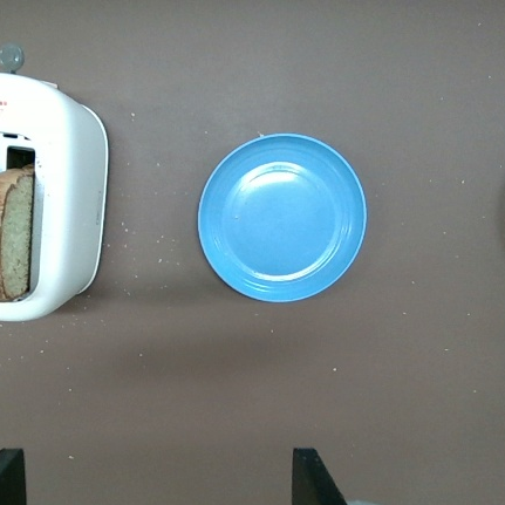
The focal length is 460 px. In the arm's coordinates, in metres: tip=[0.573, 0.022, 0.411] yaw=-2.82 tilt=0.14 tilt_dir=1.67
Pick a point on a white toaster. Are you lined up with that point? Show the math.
White toaster: pixel (74, 176)
Spot straight below the gripper: (191, 261)
Error right in the picture ≈ -0.100 m
Error up in the picture ≈ 0.104 m
Picture right, in the arm's axes = (cos(yaw), sin(yaw)) = (cos(-2.82), sin(-2.82)) = (-0.949, -0.316)
Picture up, in the arm's axes = (-sin(yaw), cos(yaw)) = (0.316, -0.949)
Move = error right × picture right + error up × picture up = -0.100 × (-0.949, -0.316) + 0.104 × (0.316, -0.949) = (0.128, -0.067) m
Goal = tip + move = (0.573, 0.022) + (0.128, -0.067) = (0.701, -0.045) m
Distance to move = √(0.128² + (-0.067)²) = 0.144 m
Lined up (within 0.02 m)? 0.144 ≥ 0.02, so no
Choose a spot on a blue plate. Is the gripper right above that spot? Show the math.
Blue plate: pixel (281, 217)
Spot straight below the gripper: (191, 261)
Error right in the picture ≈ 0.112 m
Error up in the picture ≈ 0.053 m
Picture right, in the arm's axes = (cos(yaw), sin(yaw)) = (cos(-2.82), sin(-2.82)) = (-0.949, -0.316)
Picture up, in the arm's axes = (-sin(yaw), cos(yaw)) = (0.316, -0.949)
Move = error right × picture right + error up × picture up = 0.112 × (-0.949, -0.316) + 0.053 × (0.316, -0.949) = (-0.090, -0.086) m
Goal = tip + move = (0.573, 0.022) + (-0.090, -0.086) = (0.483, -0.064) m
Distance to move = √((-0.090)² + (-0.086)²) = 0.124 m
Lined up (within 0.02 m)? 0.124 ≥ 0.02, so no
